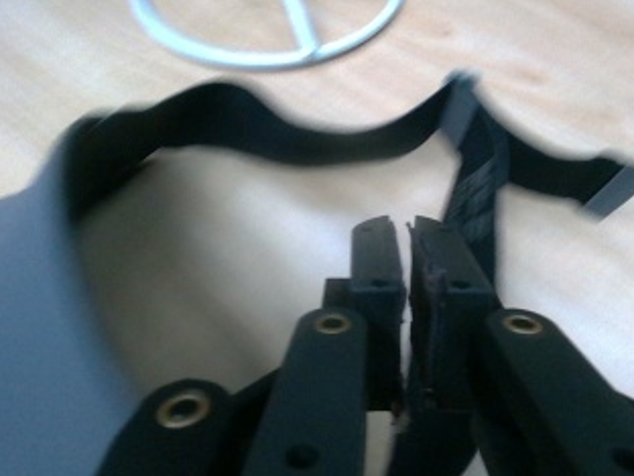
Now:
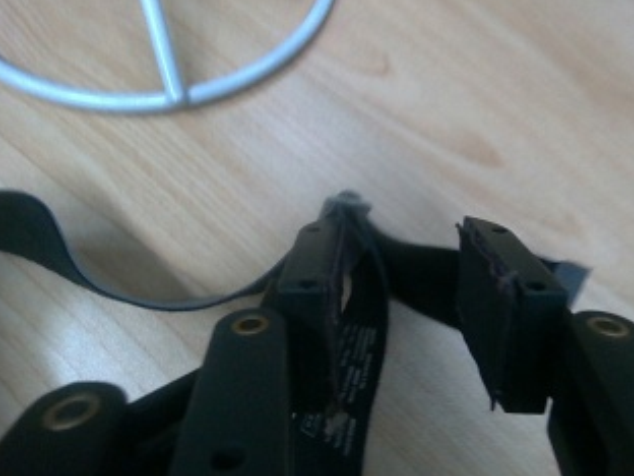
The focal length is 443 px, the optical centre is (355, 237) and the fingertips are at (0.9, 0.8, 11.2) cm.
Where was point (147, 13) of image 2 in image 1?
out of view
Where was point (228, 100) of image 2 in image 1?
[340, 58]
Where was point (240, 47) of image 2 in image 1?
[344, 27]
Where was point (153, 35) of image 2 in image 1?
[291, 14]
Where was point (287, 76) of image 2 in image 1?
[377, 43]
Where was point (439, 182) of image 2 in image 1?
[500, 96]
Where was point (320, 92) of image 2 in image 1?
[402, 50]
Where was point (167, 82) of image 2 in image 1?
[301, 43]
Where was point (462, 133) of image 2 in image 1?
[510, 65]
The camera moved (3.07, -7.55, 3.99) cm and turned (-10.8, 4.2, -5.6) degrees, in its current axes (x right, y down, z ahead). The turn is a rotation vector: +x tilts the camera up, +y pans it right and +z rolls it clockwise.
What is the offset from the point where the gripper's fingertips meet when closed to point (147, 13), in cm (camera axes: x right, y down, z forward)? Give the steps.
In image 1: out of view, so can't triangulate
Depth by eye ≈ 13.5 cm
Right of the camera = (x - centre x) * depth / focal length = (147 - 355) * 13.5 / 443 = -6.3 cm
Down from the camera = (y - centre y) * depth / focal length = (13 - 237) * 13.5 / 443 = -6.8 cm
From the fingertips = (right, down, depth) - fingertips = (-6.3, -6.8, 13.5) - (0.9, 0.8, 11.2) = (-7.2, -7.6, 2.3) cm
Between the fingers? no
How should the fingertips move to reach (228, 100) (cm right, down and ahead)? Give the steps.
In image 1: (340, 58)
Lens distortion: small
Corrected for the turn = (340, 58) rotated by (10.8, -4.2, 5.6) degrees = (328, -52)
Parallax in y = -52 - 100 = -152 px
Pixels from centre = -52 - 237 = -289 px
Depth = (focal length * move down - pixels from centre * move ahead) / parallax = (443 * (-7.55) - (-289) * 3.99) / (-152) = (-3344.65 - (-1153.11)) / (-152) = -2191.54 / (-152) = 14.4 cm
Right of the camera = (x - centre x) * depth / focal length = (228 - 355) * 14.4 / 443 = -4.1 cm
Down from the camera = (y - centre y) * depth / focal length = (100 - 237) * 14.4 / 443 = -4.5 cm
From the fingertips = (right, down, depth) - fingertips = (-4.1, -4.5, 14.4) - (0.9, 0.8, 11.2) = (-5.0, -5.3, 3.2) cm
Between the fingers? no
